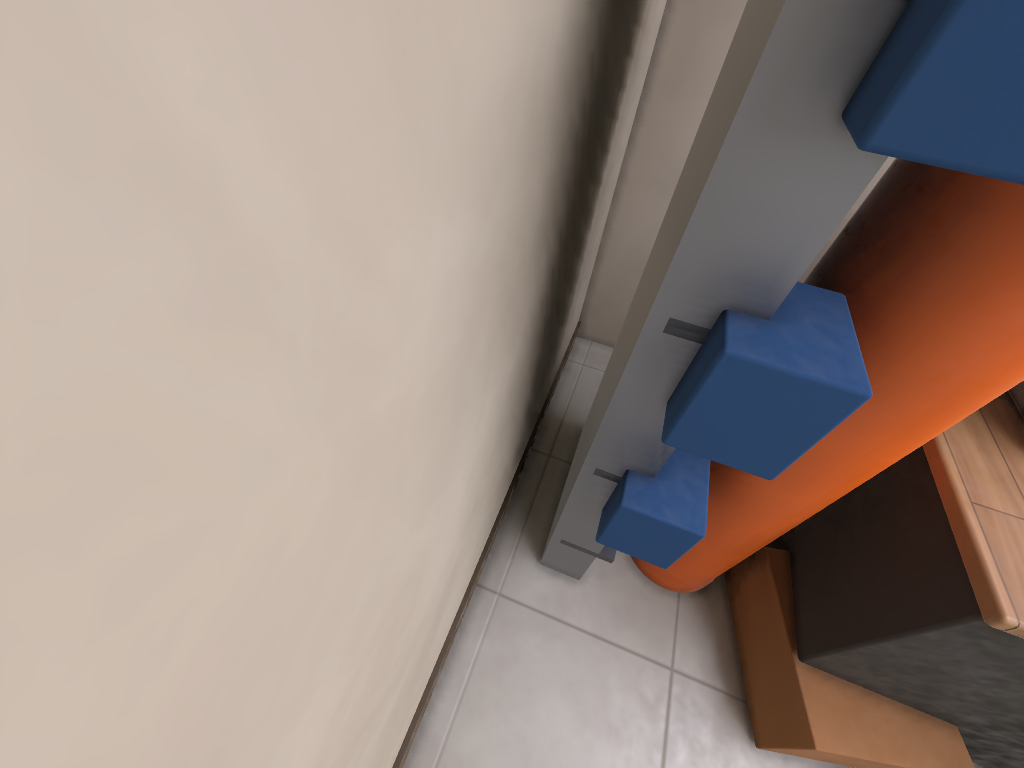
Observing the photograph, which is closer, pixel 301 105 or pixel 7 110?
pixel 7 110

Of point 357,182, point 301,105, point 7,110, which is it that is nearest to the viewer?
point 7,110

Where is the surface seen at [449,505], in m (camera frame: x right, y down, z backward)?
(-0.103, 0.201, -0.685)

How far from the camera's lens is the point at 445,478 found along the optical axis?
600mm

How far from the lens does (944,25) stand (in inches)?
11.10

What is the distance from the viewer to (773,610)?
124.7 centimetres

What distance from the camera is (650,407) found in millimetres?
758

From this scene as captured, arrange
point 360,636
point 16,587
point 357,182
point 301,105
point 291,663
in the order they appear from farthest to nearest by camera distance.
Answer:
1. point 360,636
2. point 291,663
3. point 357,182
4. point 301,105
5. point 16,587

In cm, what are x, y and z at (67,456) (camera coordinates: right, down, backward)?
(-14.0, 2.3, -13.1)

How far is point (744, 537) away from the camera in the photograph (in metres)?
1.11

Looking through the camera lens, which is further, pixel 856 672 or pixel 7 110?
pixel 856 672

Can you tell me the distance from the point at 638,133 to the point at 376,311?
1.65 m

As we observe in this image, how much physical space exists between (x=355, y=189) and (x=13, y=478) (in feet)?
0.57

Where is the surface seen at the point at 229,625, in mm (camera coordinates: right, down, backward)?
(-161, 138, -237)

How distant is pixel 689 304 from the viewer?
589 millimetres

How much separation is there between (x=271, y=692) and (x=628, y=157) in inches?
71.92

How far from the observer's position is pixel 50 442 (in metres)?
0.12

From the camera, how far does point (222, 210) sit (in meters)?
0.15

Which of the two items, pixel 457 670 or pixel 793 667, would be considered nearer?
pixel 793 667

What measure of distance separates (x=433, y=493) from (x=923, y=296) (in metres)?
0.74

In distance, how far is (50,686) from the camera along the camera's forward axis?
0.15 metres

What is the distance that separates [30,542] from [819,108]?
60.8 centimetres

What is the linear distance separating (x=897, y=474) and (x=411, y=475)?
1203 mm
